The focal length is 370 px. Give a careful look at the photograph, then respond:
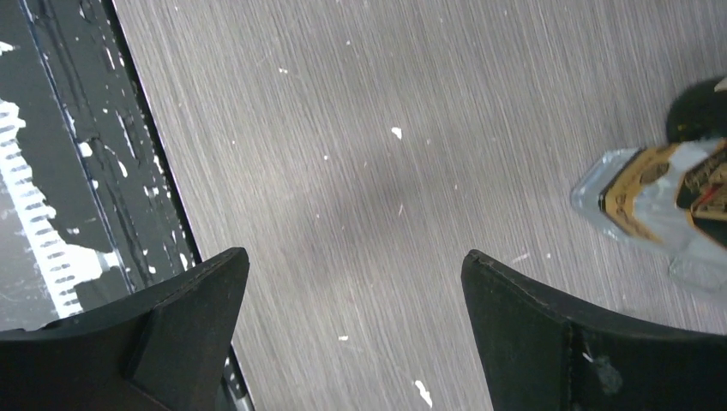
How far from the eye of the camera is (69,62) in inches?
11.68

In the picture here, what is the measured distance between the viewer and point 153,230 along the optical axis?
31.3 centimetres

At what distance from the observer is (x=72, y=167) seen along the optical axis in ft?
0.997

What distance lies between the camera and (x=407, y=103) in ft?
1.009

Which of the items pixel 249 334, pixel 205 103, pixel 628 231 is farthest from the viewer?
pixel 249 334

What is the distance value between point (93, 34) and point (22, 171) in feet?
0.418

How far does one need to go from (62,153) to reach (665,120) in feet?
1.663

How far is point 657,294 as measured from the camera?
329 millimetres

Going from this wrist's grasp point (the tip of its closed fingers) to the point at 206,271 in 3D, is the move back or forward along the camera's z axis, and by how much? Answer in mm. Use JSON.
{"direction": "back", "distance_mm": 36}

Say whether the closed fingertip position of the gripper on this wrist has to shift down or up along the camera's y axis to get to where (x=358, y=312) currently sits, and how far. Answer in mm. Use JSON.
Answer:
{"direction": "down", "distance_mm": 72}

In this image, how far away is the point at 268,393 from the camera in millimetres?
332

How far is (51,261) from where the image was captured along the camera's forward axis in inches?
12.27

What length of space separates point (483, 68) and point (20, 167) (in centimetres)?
39.2

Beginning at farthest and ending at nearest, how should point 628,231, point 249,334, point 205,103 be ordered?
point 249,334
point 205,103
point 628,231

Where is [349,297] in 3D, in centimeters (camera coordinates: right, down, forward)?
(-0.8, 7.6, 32.4)

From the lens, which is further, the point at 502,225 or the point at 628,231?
the point at 502,225

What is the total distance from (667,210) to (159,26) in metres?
0.383

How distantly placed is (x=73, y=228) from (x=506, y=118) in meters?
0.376

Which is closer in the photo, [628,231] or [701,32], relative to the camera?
[628,231]

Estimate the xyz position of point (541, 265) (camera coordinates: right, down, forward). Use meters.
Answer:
(0.160, 0.049, 0.325)

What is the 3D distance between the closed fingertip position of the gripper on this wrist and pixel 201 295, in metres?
0.060

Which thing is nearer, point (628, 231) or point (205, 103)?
point (628, 231)

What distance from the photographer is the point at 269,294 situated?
0.322 metres

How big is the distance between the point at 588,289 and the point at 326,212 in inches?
9.55

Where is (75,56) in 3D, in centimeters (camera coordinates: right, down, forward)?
(-22.9, -12.4, 29.6)

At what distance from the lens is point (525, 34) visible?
303 millimetres

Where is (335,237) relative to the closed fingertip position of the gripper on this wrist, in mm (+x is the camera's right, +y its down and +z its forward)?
(-17, 6, 169)
